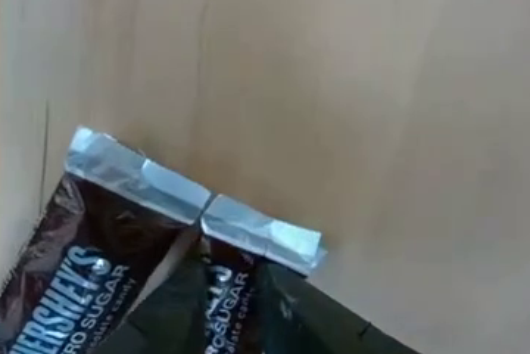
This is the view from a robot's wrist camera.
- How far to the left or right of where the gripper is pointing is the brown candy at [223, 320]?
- About 0.4 cm to the left, I think.
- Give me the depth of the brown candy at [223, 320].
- About 10.9 cm.
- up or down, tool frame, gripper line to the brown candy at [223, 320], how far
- Around 0.7 cm down, I think.
